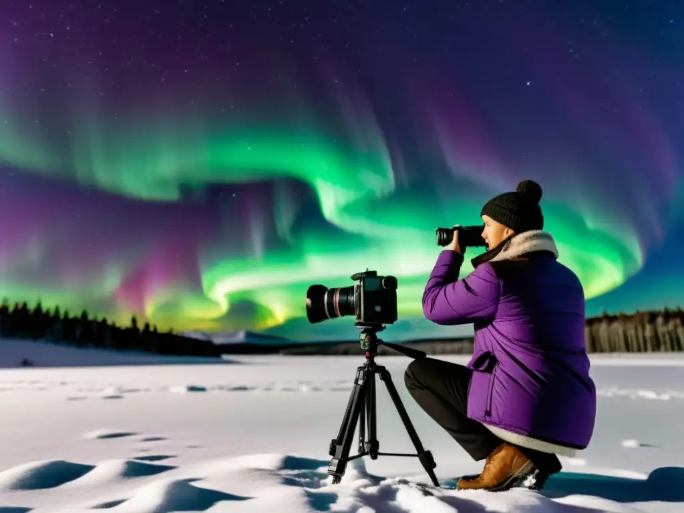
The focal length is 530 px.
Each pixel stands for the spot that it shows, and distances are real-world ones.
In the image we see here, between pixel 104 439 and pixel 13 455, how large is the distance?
2.49 feet

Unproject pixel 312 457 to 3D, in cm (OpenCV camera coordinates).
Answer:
(-20, 137, 357)

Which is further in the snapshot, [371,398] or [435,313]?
[371,398]

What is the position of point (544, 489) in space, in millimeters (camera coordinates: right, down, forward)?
(989, 1143, 2580)

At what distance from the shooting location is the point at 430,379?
2.70 metres

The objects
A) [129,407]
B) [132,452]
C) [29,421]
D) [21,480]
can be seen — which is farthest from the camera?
[129,407]

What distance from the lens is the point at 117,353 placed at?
56062 millimetres

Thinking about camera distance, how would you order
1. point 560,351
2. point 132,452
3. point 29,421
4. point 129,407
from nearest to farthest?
point 560,351 → point 132,452 → point 29,421 → point 129,407

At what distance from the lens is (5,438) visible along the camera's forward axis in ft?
14.8

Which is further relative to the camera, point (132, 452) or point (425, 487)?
point (132, 452)

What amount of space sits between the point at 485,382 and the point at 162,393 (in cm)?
790

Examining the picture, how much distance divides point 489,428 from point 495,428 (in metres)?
0.05

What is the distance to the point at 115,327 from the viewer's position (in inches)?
2330

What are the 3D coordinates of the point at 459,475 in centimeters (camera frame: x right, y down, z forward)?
(68, 127, 306)

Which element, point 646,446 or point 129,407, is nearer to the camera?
point 646,446

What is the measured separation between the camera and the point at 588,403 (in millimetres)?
2273

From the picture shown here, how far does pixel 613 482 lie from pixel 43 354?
165ft

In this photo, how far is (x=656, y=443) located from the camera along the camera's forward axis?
162 inches

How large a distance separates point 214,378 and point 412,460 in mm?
11720

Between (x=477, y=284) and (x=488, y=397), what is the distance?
519 millimetres

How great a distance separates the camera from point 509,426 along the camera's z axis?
2.26 meters

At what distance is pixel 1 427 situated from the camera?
5.21 m

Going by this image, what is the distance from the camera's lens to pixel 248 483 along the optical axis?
2.56m
